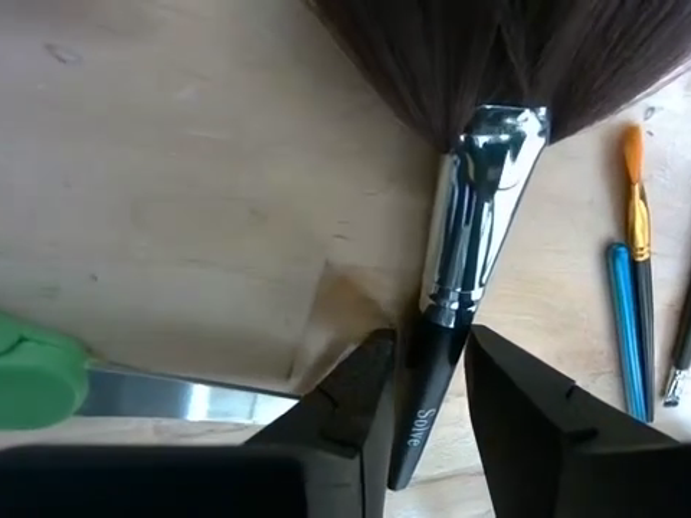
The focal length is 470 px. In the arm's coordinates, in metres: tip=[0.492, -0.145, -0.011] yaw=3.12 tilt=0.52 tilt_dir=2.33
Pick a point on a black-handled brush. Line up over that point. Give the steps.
Black-handled brush: pixel (458, 288)
Where the gripper would land: (430, 344)
Error right in the image ≈ 0.003 m
Error up in the image ≈ 0.022 m
Image right, in the arm's axes = (cos(yaw), sin(yaw)) = (cos(3.12), sin(3.12)) = (-1.000, 0.022)
Image up, in the arm's axes = (-sin(yaw), cos(yaw)) = (-0.022, -1.000)
Move = error right × image right + error up × image up = 0.003 × (-1.000, 0.022) + 0.022 × (-0.022, -1.000) = (-0.003, -0.022) m
Target = tip + move = (0.492, -0.145) + (-0.003, -0.022) = (0.489, -0.167) m
Length of the move = √((-0.003)² + (-0.022)²) = 0.022 m
Lined up before the move (within 0.02 m)? 0.022 ≥ 0.02, so no
